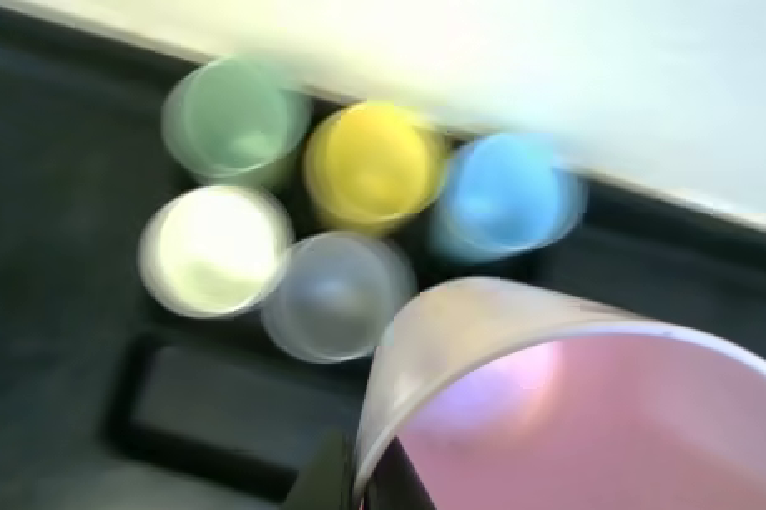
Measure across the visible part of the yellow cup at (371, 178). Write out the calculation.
Actual size ≈ 8.3 cm
Endpoints: (361, 231), (386, 103)
Apparent size = √((386 − 361)² + (231 − 103)²) = 130 px
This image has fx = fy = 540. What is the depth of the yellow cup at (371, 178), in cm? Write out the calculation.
Depth = focal length × actual size ÷ apparent size = 540 × 8.3 ÷ 130 = 34.5 cm
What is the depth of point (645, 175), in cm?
37.3
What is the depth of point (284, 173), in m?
0.36
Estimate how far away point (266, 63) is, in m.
0.37
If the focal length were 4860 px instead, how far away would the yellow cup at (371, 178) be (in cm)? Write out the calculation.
Depth = focal length × actual size ÷ apparent size = 4860 × 8.3 ÷ 130 = 310.3 cm
